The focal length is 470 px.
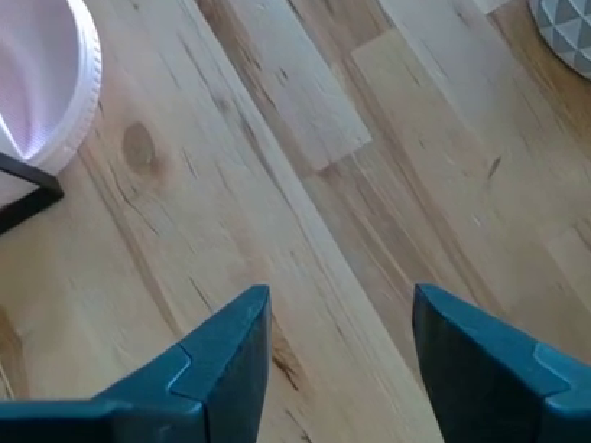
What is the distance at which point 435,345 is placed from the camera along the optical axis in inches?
3.57

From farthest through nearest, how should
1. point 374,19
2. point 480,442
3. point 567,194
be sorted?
point 374,19
point 567,194
point 480,442

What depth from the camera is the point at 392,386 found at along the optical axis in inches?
8.70

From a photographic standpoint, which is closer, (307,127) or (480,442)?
(480,442)

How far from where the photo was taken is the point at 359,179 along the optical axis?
0.241 metres

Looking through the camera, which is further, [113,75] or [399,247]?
[113,75]

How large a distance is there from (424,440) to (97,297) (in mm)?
175

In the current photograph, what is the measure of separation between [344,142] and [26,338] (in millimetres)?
192

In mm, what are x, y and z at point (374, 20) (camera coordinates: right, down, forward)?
(44, -111, 257)

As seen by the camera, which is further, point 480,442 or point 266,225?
point 266,225

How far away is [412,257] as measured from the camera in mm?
232

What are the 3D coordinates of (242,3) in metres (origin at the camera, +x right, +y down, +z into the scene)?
(-0.030, -0.124, 0.265)

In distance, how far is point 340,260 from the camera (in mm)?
234

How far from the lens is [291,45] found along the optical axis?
258 millimetres

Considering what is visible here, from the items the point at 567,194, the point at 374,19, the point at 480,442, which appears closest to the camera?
the point at 480,442

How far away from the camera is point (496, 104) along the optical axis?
0.796 feet

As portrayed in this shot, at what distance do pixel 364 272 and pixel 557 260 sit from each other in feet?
0.309

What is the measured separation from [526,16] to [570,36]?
0.034 m

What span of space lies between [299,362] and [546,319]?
0.395 feet

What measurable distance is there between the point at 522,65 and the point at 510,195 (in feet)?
0.236

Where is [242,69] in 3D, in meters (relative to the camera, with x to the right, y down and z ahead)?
(-0.029, -0.083, 0.258)

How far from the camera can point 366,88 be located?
250 mm

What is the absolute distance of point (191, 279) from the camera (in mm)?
238
